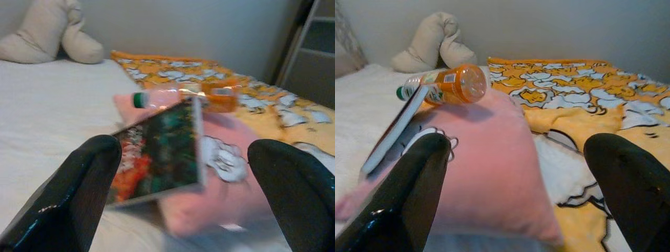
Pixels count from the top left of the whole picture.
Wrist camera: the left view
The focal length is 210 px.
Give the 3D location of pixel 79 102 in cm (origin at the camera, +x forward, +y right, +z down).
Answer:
(66.1, -27.4, -7.3)

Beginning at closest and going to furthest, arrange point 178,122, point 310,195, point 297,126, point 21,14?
point 310,195 < point 178,122 < point 297,126 < point 21,14

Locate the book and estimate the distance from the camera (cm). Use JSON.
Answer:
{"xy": [157, 152], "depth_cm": 31.3}

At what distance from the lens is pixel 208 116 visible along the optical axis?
0.368 metres

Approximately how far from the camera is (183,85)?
350 millimetres

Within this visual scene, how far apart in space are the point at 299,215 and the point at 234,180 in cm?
21.1

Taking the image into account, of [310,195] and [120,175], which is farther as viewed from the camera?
[120,175]

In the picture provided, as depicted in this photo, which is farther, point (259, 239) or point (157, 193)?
point (259, 239)

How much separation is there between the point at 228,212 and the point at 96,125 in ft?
1.337

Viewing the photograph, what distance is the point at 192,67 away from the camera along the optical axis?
1.227 meters

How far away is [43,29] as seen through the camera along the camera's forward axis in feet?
3.078

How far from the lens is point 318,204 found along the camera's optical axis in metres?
0.062

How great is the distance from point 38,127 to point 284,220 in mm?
562

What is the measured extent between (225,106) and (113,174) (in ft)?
0.870

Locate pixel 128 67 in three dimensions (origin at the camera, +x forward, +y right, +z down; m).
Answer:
(1.051, -0.193, -0.289)

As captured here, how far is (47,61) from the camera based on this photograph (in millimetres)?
983

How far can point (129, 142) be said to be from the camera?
0.366 metres

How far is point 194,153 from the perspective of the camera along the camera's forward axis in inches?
10.67
